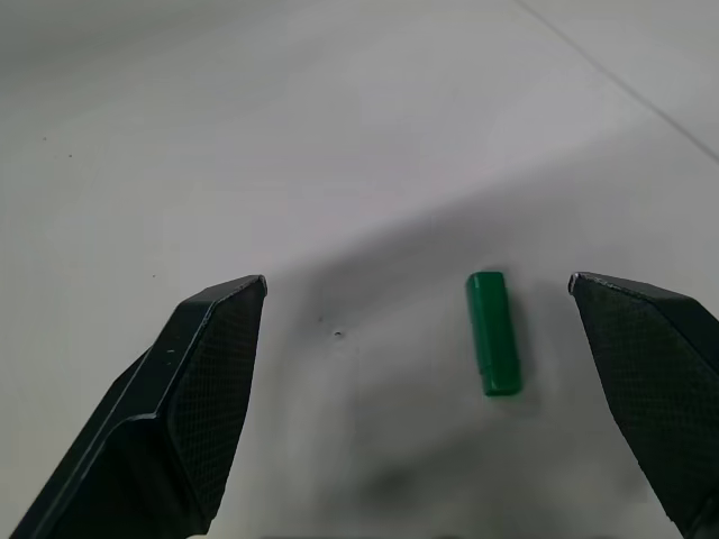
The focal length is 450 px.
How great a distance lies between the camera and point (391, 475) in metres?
0.103

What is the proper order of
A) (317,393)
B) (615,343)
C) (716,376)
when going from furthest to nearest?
(317,393) → (615,343) → (716,376)

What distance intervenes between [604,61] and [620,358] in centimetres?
15.8

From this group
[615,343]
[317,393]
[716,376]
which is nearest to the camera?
[716,376]

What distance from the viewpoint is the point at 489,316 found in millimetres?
121

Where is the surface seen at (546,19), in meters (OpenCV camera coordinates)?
(0.089, -0.116, 0.203)

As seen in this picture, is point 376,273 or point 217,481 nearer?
point 217,481

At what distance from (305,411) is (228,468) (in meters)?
0.035

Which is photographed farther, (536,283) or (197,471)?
(536,283)

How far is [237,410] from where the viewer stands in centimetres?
8.1

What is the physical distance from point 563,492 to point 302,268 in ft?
0.280

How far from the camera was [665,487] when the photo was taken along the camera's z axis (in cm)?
6.9

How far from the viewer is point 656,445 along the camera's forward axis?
0.072m

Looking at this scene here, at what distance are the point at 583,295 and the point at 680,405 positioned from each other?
0.033 metres

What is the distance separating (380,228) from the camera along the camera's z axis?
0.460ft

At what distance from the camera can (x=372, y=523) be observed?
98 mm

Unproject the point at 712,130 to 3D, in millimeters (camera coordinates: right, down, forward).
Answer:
(135, -52, 164)

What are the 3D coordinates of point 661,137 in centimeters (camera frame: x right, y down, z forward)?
(11.4, -4.9, 16.2)

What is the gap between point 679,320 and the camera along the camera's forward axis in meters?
0.069

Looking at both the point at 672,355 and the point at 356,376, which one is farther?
the point at 356,376

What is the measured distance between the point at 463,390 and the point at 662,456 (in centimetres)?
4.8

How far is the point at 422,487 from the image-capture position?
0.331 feet

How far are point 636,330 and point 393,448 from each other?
5.9cm
